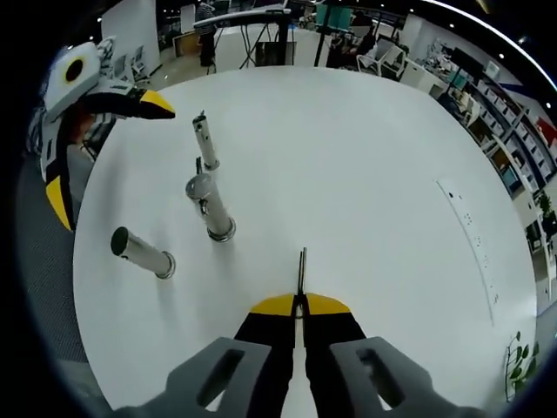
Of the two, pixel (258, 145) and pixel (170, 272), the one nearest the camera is pixel (170, 272).
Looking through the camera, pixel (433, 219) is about 19.4 cm away.
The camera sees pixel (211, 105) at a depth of 26.0 cm.
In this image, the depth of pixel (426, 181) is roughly 22.7 cm.
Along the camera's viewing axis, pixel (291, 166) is 20.4 cm out.
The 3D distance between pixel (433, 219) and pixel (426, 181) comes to 6.8 cm.
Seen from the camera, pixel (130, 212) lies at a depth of 15.4 cm.
